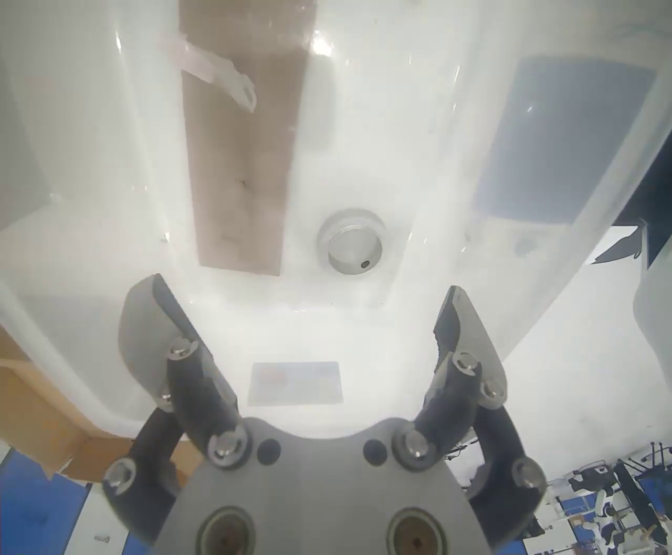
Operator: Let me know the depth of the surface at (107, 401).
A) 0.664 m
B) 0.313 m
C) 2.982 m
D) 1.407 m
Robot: B
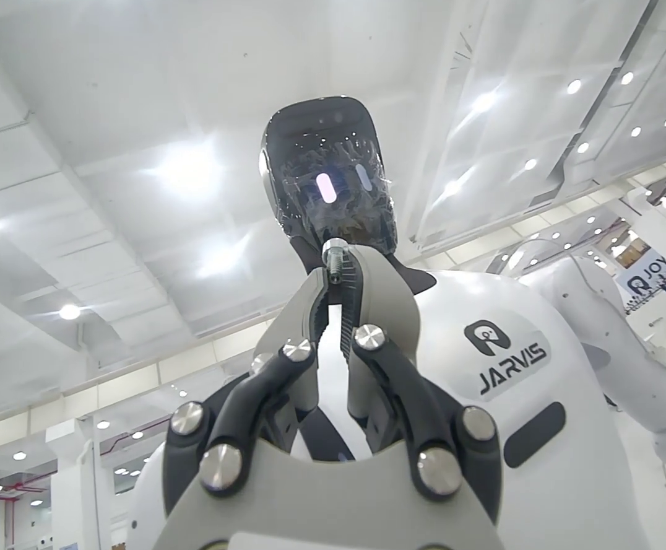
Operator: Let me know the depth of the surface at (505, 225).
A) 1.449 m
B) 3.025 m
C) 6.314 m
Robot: C
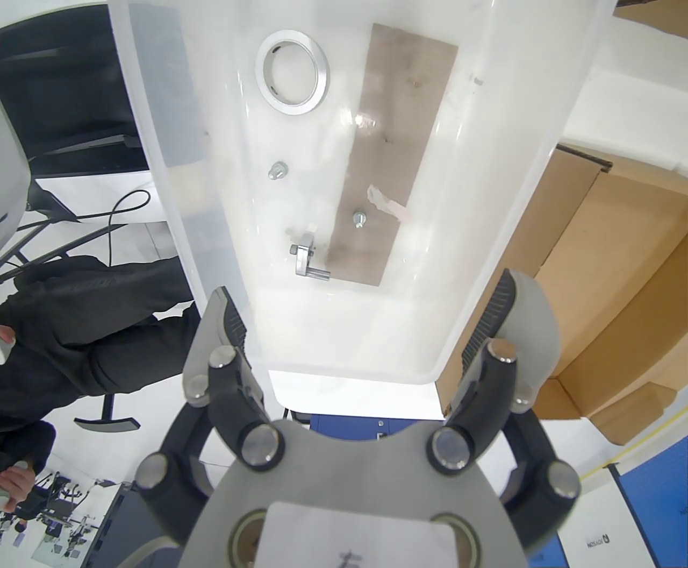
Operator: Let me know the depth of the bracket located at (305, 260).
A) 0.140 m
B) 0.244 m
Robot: B
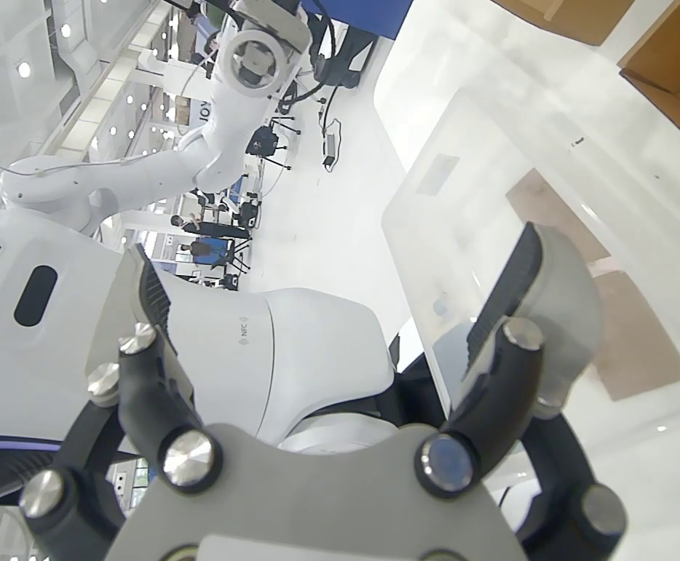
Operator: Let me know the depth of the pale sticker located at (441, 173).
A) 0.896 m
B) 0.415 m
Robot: B
